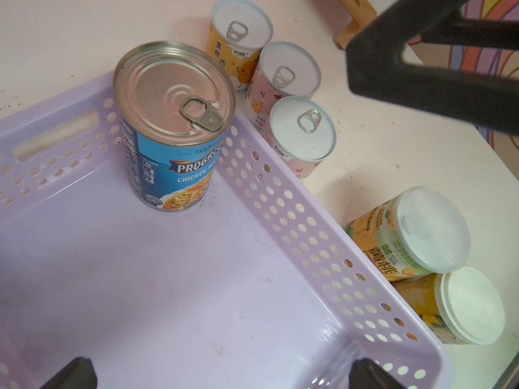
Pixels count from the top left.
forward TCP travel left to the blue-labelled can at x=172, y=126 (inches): 5.0
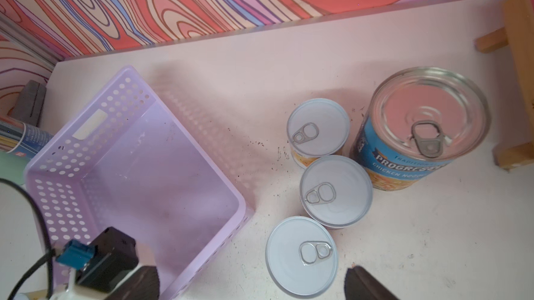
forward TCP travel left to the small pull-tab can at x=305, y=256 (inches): 3.5
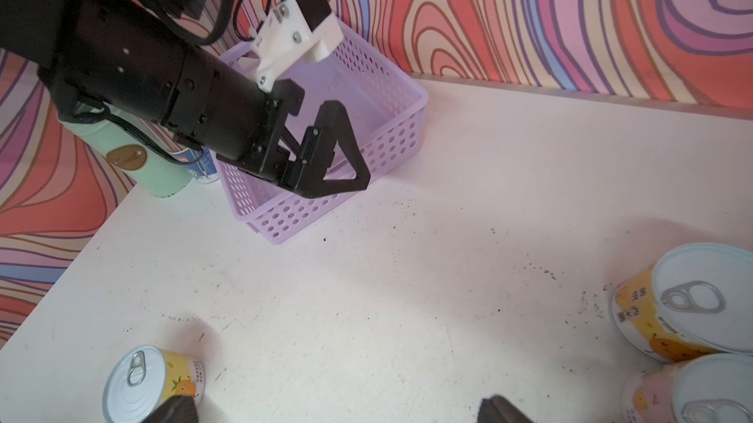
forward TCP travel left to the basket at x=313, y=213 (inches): 11.9
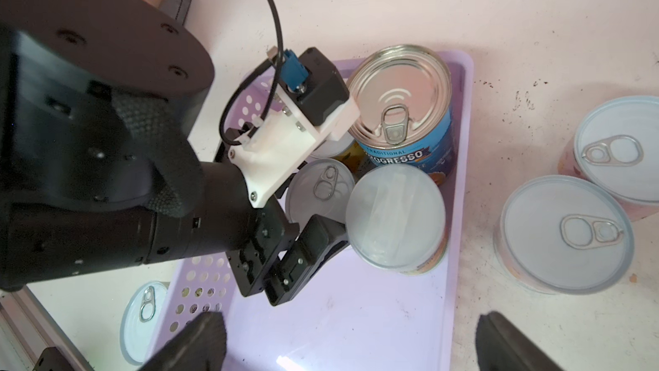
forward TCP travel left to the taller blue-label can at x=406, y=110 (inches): 5.8
